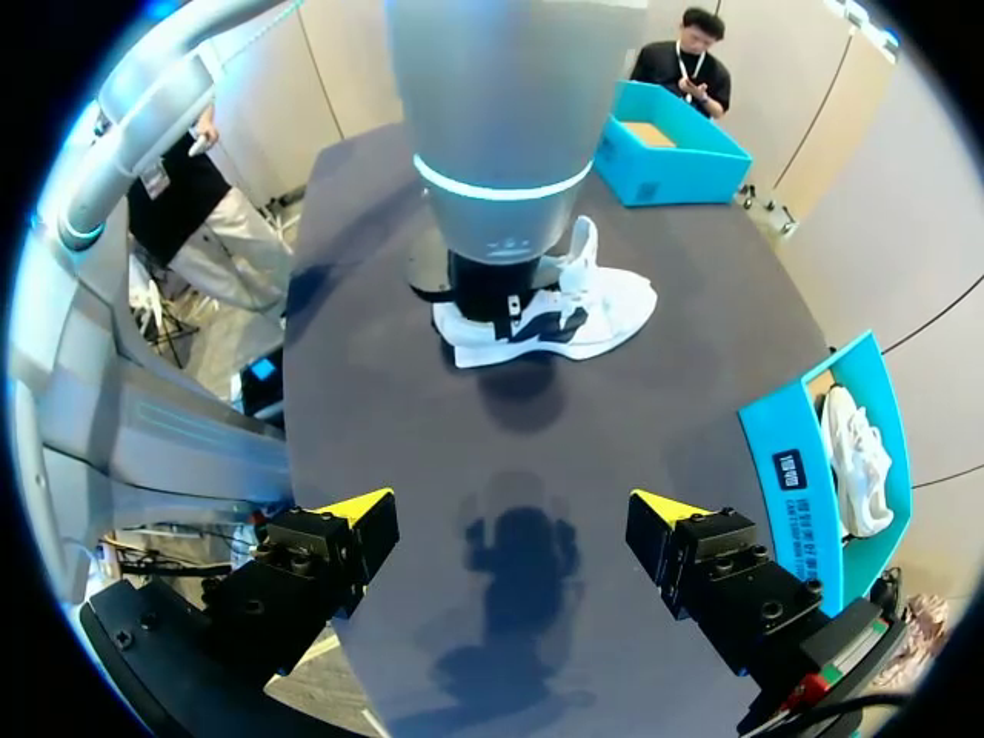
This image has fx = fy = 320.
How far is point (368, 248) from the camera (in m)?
0.498
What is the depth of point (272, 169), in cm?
137.2
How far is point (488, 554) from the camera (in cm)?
34.4
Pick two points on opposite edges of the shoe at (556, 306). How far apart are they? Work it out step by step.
True size ≈ 24.9 cm
Edges: (457, 367), (619, 269)
Size in the image = √((619 − 457)² + (367 − 269)²) = 189 px
